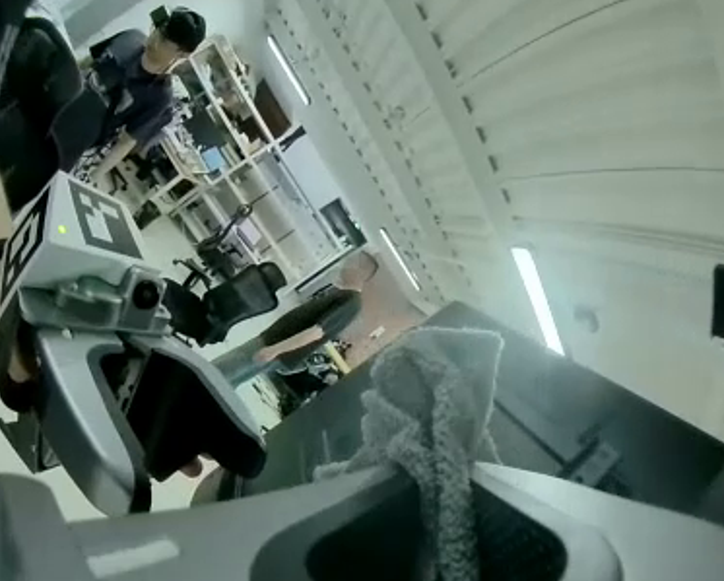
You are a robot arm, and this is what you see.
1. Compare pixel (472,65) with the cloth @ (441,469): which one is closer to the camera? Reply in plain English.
Looks like the cloth @ (441,469).
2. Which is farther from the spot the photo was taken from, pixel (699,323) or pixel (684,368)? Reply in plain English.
Pixel (684,368), by depth.
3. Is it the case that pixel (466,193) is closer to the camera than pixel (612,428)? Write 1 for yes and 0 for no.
0
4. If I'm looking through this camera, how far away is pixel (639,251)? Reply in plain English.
1.135 metres.
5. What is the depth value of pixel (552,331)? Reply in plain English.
Roughly 1.722 metres.
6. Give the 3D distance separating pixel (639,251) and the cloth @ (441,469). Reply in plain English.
My estimate is 1.825 metres.
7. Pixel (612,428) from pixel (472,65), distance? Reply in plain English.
I get 2.148 metres.
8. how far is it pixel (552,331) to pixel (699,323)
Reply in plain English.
It comes to 0.957 metres.
